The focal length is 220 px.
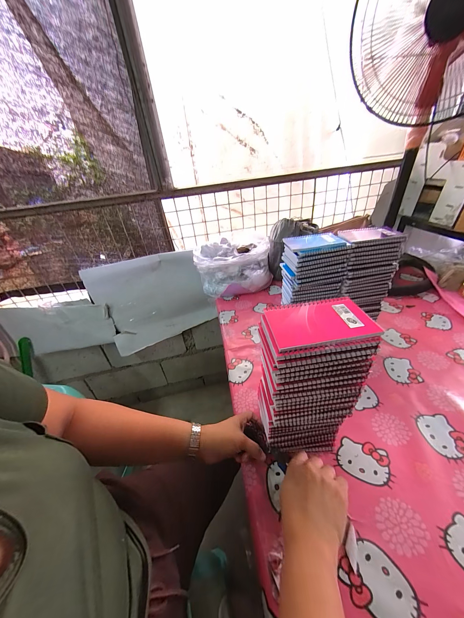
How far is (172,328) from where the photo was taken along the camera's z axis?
108.1 cm

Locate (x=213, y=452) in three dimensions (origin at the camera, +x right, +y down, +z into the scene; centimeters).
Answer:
(-3.1, 24.3, 36.7)

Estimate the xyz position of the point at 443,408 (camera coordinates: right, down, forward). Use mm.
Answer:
(442, 207, 454)

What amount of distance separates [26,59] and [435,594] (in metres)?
1.551

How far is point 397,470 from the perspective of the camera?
37.9cm

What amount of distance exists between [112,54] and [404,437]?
156.1 cm

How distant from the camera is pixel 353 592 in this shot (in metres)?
0.282

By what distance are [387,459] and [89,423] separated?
0.508m

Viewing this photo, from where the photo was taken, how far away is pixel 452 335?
616 millimetres

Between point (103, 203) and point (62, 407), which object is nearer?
point (62, 407)

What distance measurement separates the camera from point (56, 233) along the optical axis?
83.2 centimetres

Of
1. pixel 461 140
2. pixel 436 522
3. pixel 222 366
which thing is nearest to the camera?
pixel 436 522

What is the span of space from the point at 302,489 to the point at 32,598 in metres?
0.279

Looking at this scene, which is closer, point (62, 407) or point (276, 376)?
point (276, 376)

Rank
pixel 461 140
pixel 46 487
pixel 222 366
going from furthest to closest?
pixel 222 366, pixel 461 140, pixel 46 487

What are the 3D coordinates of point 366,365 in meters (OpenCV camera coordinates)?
(0.175, 0.073, 0.284)

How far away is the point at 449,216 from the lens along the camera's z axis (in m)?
0.839

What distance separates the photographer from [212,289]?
88.4 cm

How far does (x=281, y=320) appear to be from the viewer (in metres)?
0.323

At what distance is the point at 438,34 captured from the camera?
0.525 metres

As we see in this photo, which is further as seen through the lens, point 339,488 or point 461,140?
point 461,140

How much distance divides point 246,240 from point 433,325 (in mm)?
700

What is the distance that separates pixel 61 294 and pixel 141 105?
0.793 m
